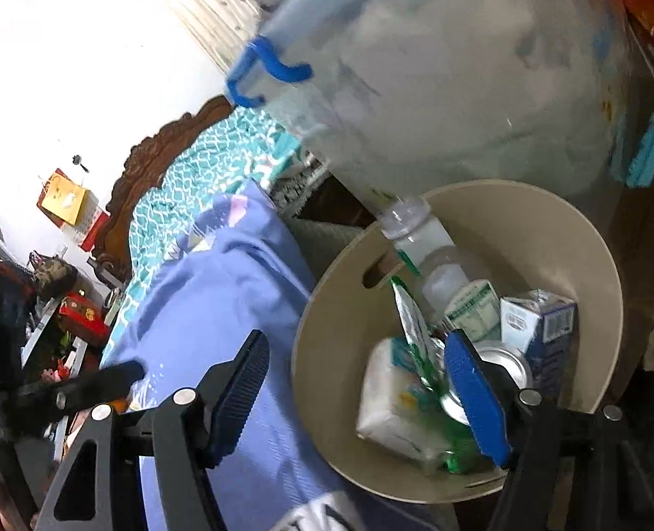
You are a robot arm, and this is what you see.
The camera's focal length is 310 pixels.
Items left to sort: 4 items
Query: Along the viewing direction, how far away is the beige round bin seen at x=602, y=285? Roughly is fine. Tell me briefly.
Result: 110 mm.
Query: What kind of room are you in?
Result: A bedroom
Query: From the camera's point of view, which is nearer: point x=300, y=275 or the point seen at x=396, y=400? Tell me briefly.
Result: Closer: the point seen at x=396, y=400
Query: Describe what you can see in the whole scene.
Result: A round bin holds a mix of items, including a clear plastic bottle, a small box and some shiny packaging, with a large translucent plastic bag above it. Beside it is a bed with a carved wooden headboard and blue and teal bedding, and a cluttered area lies beyond. Black gripper parts with blue pads show at the edge of your view.
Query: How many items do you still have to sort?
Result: 4 items
Query: Let me know the depth of the carton seen at x=541, y=330. Roughly is fine. Tell me briefly.
Result: Roughly 164 mm from the viewpoint.
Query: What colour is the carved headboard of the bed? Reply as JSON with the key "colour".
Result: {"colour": "brown"}
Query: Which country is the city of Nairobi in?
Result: Kenya
